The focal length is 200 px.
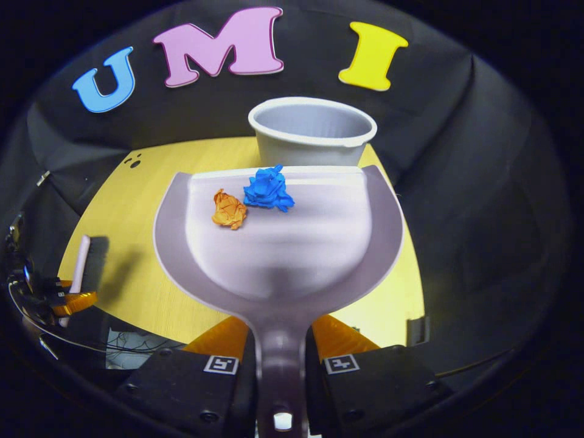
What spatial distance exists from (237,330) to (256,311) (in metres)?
0.022

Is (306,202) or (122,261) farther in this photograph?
(122,261)

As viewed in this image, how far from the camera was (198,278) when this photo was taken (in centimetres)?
12.8

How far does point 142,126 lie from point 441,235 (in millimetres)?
1251

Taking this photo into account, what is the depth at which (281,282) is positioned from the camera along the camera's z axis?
0.472 feet

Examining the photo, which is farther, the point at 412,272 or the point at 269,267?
the point at 412,272

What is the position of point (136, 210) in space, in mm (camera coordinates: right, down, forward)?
(-446, -31, 432)

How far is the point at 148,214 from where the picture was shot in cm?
42.5

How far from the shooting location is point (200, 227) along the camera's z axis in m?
0.165

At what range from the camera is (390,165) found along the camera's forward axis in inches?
26.71

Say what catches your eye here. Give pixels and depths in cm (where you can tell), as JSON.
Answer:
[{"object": "worktop", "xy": [131, 201], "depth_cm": 45.4}, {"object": "broom", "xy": [79, 258]}, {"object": "garbage bin", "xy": [312, 131]}]

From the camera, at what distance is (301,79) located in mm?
378

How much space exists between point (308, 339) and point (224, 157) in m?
0.602

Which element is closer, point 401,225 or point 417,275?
point 401,225

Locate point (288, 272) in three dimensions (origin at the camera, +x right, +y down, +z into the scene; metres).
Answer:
(-0.002, 0.048, 0.148)

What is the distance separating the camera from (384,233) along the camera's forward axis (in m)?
0.146

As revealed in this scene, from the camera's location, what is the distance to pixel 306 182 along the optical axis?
7.40 inches

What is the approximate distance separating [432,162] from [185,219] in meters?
0.808
